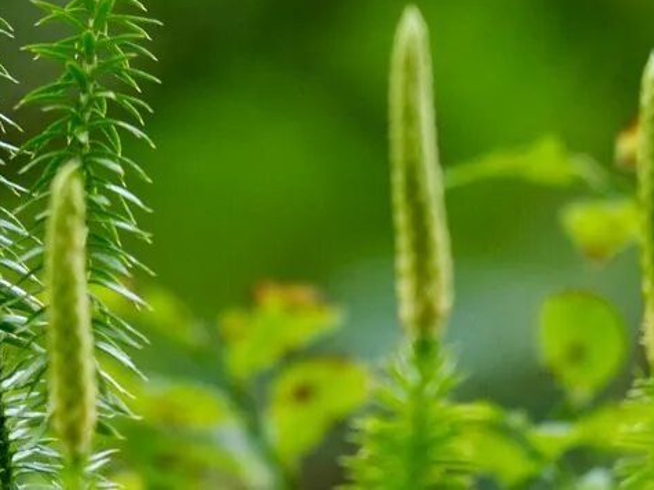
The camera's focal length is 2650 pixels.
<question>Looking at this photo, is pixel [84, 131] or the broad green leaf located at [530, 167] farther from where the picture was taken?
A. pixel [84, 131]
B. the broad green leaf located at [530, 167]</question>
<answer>B</answer>
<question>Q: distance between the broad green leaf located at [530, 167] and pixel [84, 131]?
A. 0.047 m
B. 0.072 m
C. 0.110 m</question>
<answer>B</answer>
